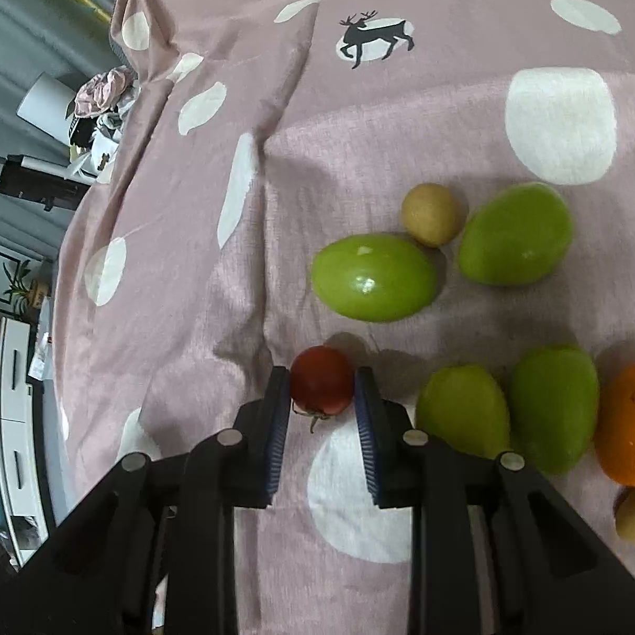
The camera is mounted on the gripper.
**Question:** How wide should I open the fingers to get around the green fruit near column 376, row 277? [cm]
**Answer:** 3.3 cm.

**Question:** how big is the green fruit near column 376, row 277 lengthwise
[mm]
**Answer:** 50 mm.

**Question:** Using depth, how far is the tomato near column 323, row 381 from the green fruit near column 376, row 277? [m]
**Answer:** 0.044 m.

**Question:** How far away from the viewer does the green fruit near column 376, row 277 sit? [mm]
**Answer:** 111 mm.

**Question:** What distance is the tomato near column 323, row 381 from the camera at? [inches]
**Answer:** 4.7 in.

